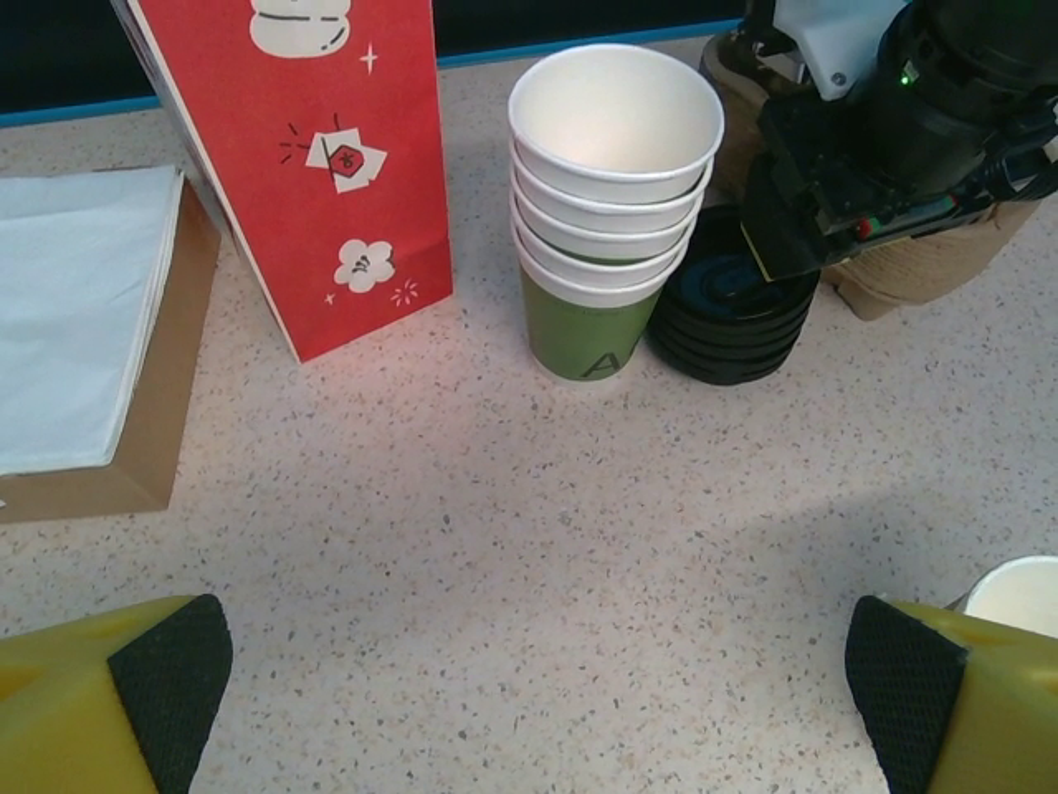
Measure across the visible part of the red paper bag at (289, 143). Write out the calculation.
Actual size ~ 11.2 cm
Edge pixels: (210, 182), (437, 73)
Apparent size = sqrt((437 - 210)**2 + (182 - 73)**2) = 252 px
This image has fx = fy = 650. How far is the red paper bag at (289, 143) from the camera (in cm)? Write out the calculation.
Depth = focal length * actual size / apparent size = 650 * 11.2 / 252 = 28.9 cm
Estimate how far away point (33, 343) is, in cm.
33.1
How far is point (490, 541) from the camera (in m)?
0.343
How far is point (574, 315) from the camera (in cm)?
31.7
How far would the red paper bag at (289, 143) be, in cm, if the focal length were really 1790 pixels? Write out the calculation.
Depth = focal length * actual size / apparent size = 1790 * 11.2 / 252 = 79.6 cm
